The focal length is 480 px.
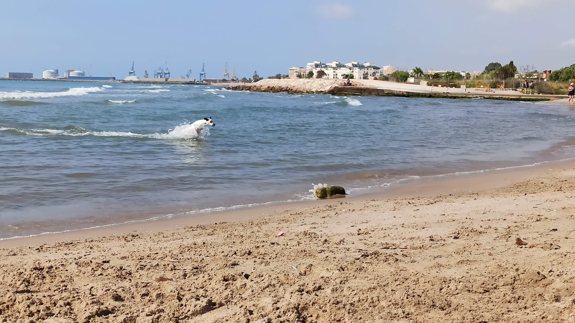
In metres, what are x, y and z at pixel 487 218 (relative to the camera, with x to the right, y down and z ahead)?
(2.55, 0.72, 6.06)

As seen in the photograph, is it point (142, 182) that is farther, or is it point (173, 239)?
point (142, 182)

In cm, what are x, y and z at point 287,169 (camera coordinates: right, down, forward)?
(0, 20, 1159)

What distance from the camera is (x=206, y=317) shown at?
3434 mm

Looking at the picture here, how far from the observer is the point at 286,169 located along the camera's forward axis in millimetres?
11539

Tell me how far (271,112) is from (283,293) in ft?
101

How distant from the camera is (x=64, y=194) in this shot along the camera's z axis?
27.8ft

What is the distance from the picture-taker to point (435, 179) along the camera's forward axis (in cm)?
1043

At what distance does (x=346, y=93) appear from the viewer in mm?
72688

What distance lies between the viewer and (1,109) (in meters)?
27.3

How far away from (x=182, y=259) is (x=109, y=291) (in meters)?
0.96

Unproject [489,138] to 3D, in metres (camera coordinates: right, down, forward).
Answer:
(7.88, -0.90, 18.58)

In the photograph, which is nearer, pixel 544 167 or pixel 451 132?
pixel 544 167

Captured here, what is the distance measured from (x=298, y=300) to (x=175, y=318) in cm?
91

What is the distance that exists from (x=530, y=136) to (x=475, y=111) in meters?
15.5

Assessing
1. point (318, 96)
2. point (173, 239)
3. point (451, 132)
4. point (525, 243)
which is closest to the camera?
point (525, 243)

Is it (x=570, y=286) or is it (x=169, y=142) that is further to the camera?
(x=169, y=142)

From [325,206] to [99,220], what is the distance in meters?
3.48

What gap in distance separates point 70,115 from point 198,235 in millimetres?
22077

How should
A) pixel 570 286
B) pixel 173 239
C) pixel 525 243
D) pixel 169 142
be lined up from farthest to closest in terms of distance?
pixel 169 142, pixel 173 239, pixel 525 243, pixel 570 286

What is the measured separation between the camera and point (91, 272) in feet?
14.0

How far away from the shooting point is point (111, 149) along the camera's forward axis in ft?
46.2

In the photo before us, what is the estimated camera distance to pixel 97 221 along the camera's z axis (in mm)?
6984
